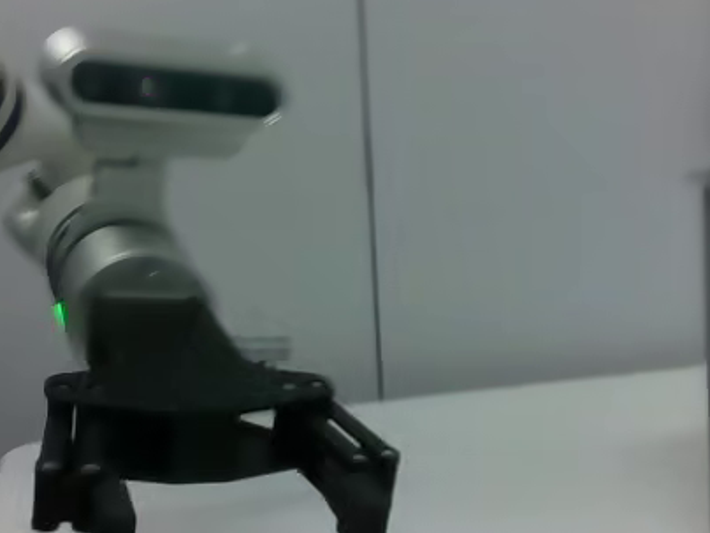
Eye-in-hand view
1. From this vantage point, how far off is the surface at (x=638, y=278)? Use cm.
90.3
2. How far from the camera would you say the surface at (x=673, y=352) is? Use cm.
91.6
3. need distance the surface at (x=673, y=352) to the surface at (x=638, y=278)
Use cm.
7.2
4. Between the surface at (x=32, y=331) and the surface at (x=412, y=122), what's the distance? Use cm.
35.3
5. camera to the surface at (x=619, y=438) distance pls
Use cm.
74.3
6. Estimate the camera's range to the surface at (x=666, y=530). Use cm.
59.1
